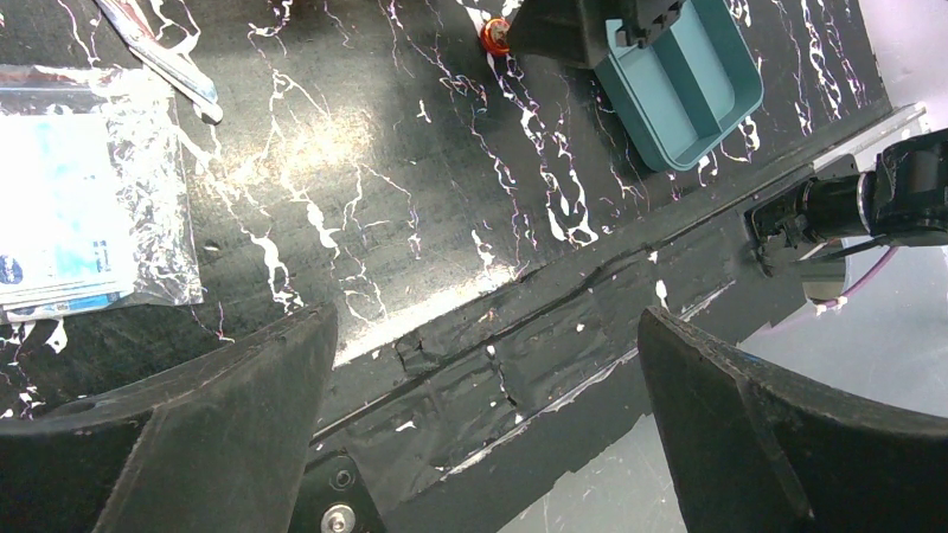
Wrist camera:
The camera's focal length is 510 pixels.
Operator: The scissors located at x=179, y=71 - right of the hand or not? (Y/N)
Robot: N.
